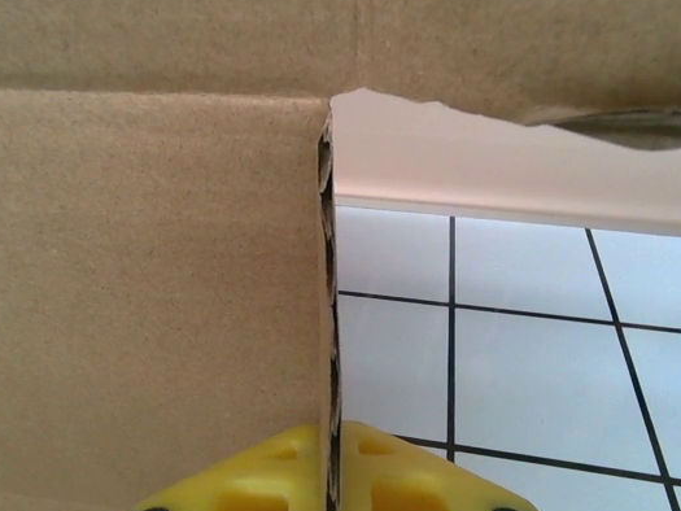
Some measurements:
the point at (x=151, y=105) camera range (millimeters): 72
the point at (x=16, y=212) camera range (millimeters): 85
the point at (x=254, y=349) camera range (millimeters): 93
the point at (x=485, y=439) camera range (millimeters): 260
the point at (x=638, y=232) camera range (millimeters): 389
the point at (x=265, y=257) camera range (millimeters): 83
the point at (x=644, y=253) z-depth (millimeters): 370
